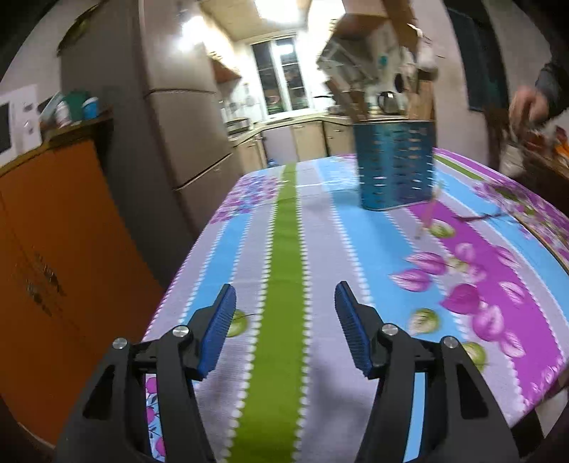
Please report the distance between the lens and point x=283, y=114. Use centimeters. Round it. 306 cm
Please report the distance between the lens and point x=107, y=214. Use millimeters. 562 mm
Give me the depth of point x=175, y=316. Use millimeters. 225 mm
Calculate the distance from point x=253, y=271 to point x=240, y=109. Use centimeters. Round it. 334 cm
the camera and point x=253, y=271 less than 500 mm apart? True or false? true
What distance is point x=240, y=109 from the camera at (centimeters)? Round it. 289 cm
